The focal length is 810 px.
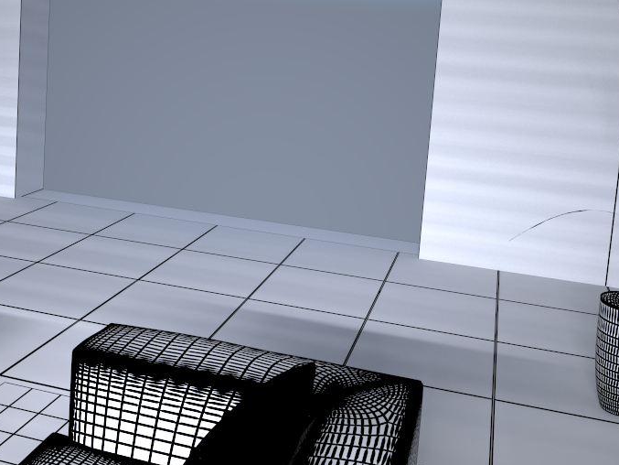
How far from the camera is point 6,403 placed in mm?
2942

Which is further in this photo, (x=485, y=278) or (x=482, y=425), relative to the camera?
(x=485, y=278)

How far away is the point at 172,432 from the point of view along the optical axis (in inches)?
82.5

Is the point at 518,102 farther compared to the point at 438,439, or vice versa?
the point at 518,102

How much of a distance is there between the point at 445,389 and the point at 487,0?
7.68ft

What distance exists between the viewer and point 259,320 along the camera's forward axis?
389 cm

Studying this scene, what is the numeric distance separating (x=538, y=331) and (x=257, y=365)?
2.30 meters

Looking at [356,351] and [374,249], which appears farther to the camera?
[374,249]

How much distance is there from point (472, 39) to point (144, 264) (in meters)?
2.28

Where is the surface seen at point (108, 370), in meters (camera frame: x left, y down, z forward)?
(0.51, 0.34, 2.10)

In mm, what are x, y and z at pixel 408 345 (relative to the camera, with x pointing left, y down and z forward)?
(-438, 493, 3763)

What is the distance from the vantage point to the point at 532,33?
4570 mm

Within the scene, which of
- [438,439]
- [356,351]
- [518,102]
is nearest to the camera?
[438,439]

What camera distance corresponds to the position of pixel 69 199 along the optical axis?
5.77 meters

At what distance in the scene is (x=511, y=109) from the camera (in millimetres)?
4705

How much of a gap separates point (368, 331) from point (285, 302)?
48cm

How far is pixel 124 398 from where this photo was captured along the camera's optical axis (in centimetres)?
211

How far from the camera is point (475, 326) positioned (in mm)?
4059

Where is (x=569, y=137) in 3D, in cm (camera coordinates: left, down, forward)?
(-149, -54, 467)

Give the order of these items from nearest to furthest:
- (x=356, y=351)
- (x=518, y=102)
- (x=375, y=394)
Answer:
(x=375, y=394)
(x=356, y=351)
(x=518, y=102)

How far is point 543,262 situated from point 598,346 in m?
1.67

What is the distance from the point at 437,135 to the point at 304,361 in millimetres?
2930

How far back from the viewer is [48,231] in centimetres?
497
